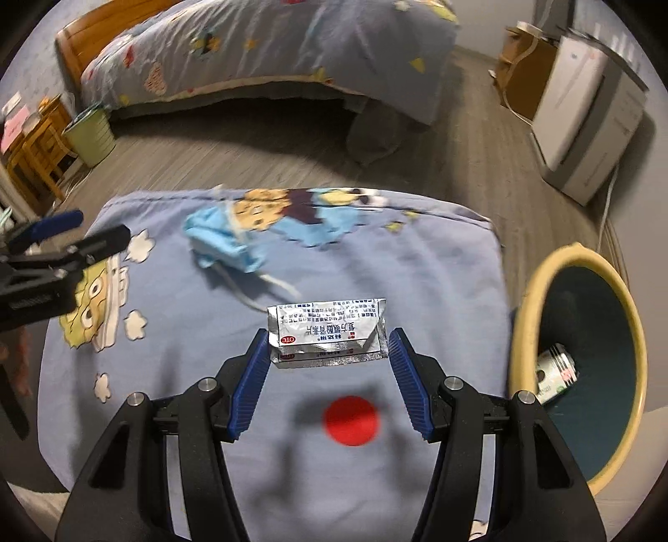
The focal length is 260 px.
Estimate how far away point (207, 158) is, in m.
0.661
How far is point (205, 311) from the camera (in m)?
0.195
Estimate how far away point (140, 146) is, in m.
0.767
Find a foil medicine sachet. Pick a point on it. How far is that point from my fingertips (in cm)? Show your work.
Where the fingertips would meet: pixel (332, 343), depth ≈ 12.9 cm
Foil medicine sachet: pixel (328, 329), depth ≈ 11.8 cm
Forward = object depth - fingertip depth = 11.8 - 12.9 = -1.1 cm
Right of the fingertips ≈ -0.2 cm
Down from the fingertips ≈ -1.0 cm
Total distance = √(forward² + right² + down²) = √((-1.1)² + (-0.2)² + (-1.0)²) = 1.5 cm
